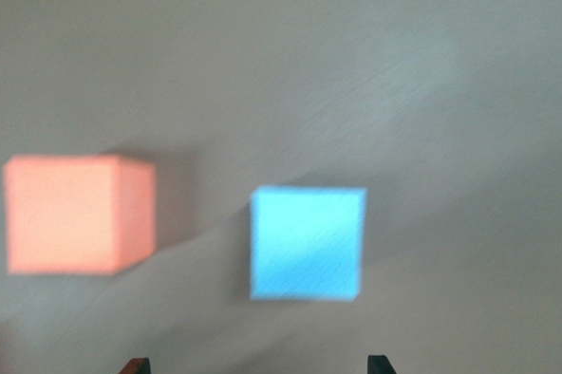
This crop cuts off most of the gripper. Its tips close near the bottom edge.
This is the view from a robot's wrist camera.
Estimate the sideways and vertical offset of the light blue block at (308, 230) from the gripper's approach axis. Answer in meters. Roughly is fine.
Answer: 0.02 meters right; 0.06 meters up
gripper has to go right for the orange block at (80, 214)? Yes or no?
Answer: No
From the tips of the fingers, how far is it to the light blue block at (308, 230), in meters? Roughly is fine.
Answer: 0.07 meters
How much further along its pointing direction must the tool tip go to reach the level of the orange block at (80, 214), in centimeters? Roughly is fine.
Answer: 4 centimeters
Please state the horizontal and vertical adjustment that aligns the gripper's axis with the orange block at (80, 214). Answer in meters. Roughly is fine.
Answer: 0.10 meters left; 0.06 meters up
